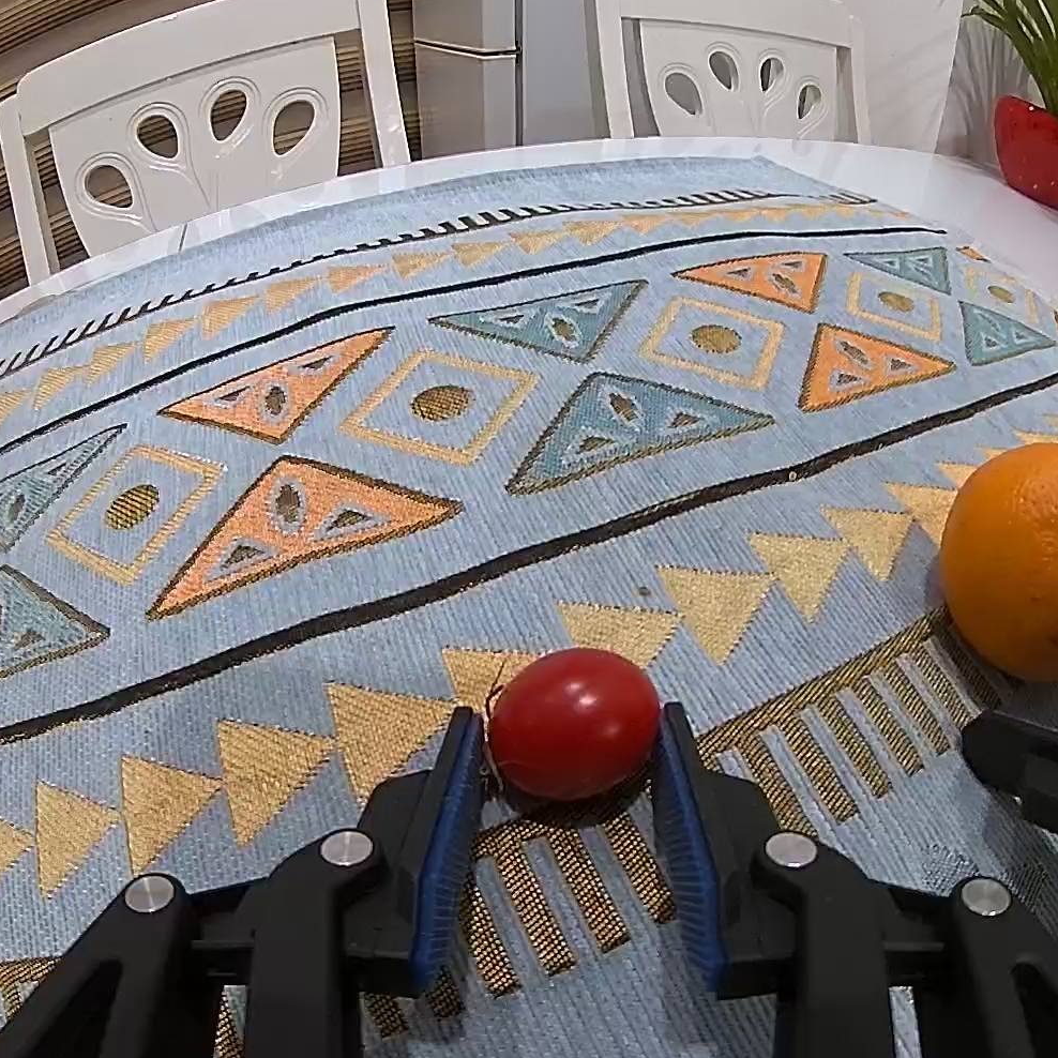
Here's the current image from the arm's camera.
To get the small red tomato at (576, 721) onto the patterned cloth at (178, 561), is the required image direction down or up?
[A] up
[B] down

A

is the small red tomato at (576, 721) left or right of the patterned cloth at (178, 561) in this picture?
[A] left
[B] right

B

Which horizontal direction in the frame leads the small red tomato at (576, 721) to the orange at (1046, 567)?
[A] right
[B] left

A

Is the small red tomato at (576, 721) more than 1.3 cm in width?
[A] No
[B] Yes

B

